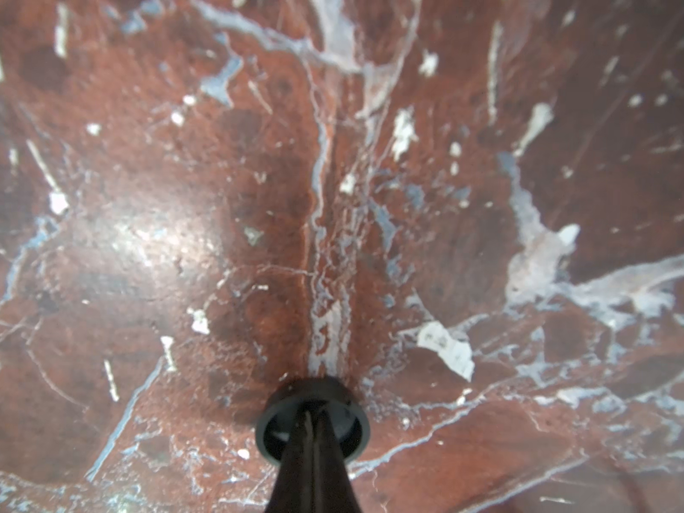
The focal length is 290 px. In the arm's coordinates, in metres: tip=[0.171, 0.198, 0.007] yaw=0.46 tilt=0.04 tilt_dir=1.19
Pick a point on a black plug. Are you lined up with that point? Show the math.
Black plug: at (272, 417)
Spot straight below the gripper: (311, 416)
Offset right in the image ≈ -0.012 m
Offset up in the image ≈ 0.008 m
Image right, in the arm's axes = (cos(yaw), sin(yaw)) = (cos(0.46), sin(0.46)) = (0.896, 0.444)
Image up, in the arm's axes = (-sin(yaw), cos(yaw)) = (-0.444, 0.896)
Move = offset right × image right + offset up × image up = -0.012 × (0.896, 0.444) + 0.008 × (-0.444, 0.896) = (-0.014, 0.002) m
Goal = tip + move = (0.171, 0.198) + (-0.014, 0.002) = (0.157, 0.200) m
Length of the move = √((-0.014)² + 0.002²) = 0.014 m
Lined up (within 0.02 m)? 0.014 < 0.02, so yes
